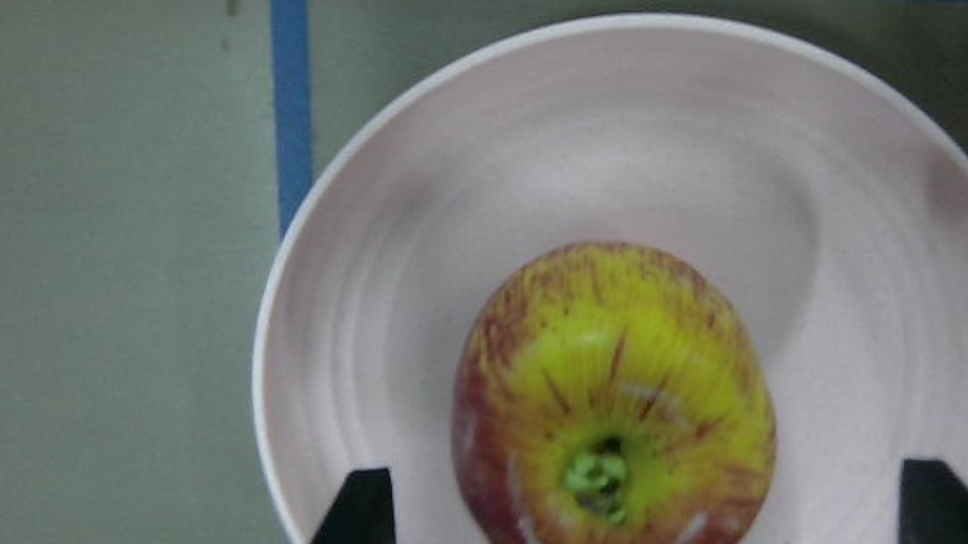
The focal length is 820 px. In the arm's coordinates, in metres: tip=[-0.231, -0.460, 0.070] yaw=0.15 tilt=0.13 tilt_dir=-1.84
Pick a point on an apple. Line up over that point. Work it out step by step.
Apple: pixel (615, 425)
Spot straight below the gripper: (639, 484)
Offset right in the picture ≈ -0.004 m
Offset up in the picture ≈ 0.012 m
Picture right, in the arm's axes = (cos(yaw), sin(yaw)) = (cos(0.15), sin(0.15)) = (0.989, 0.149)
Picture up, in the arm's axes = (-sin(yaw), cos(yaw)) = (-0.149, 0.989)
Move = offset right × picture right + offset up × picture up = -0.004 × (0.989, 0.149) + 0.012 × (-0.149, 0.989) = (-0.006, 0.011) m
Target = tip + move = (-0.231, -0.460) + (-0.006, 0.011) = (-0.237, -0.449) m
Distance to move = √((-0.006)² + 0.011²) = 0.013 m
Lined up before the move (within 0.02 m)? 0.013 < 0.02, so yes
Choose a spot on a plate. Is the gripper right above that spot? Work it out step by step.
Plate: pixel (719, 141)
Spot straight below the gripper: (639, 484)
Offset right in the picture ≈ 0.022 m
Offset up in the picture ≈ 0.056 m
Picture right, in the arm's axes = (cos(yaw), sin(yaw)) = (cos(0.15), sin(0.15)) = (0.989, 0.149)
Picture up, in the arm's axes = (-sin(yaw), cos(yaw)) = (-0.149, 0.989)
Move = offset right × picture right + offset up × picture up = 0.022 × (0.989, 0.149) + 0.056 × (-0.149, 0.989) = (0.013, 0.059) m
Target = tip + move = (-0.231, -0.460) + (0.013, 0.059) = (-0.218, -0.401) m
Distance to move = √(0.013² + 0.059²) = 0.060 m
Lined up (within 0.02 m)? 0.060 ≥ 0.02, so no
